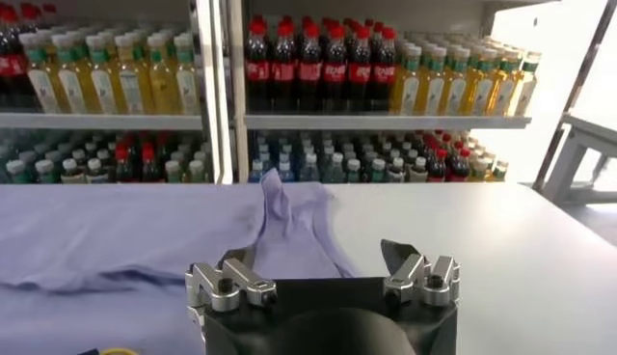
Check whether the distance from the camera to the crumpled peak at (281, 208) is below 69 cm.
yes
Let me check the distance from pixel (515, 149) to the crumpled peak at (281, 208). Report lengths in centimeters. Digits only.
124.0
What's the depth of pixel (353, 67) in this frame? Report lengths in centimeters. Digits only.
88.0
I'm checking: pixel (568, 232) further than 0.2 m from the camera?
yes
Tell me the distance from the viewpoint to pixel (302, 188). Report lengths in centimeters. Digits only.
41.2
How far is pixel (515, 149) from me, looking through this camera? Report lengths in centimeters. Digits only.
126.2
